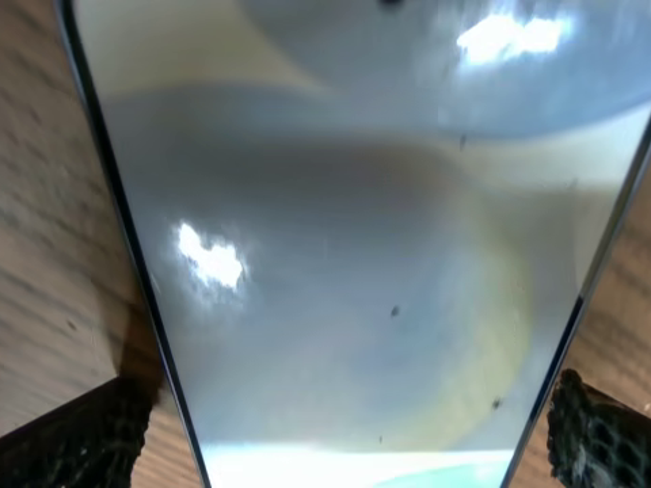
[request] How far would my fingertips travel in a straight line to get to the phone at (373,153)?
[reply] 6 cm
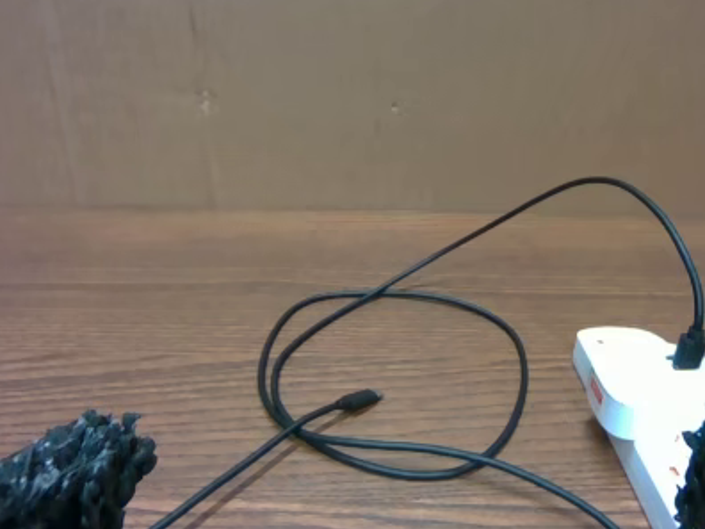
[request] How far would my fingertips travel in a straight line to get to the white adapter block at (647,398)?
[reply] 24 cm
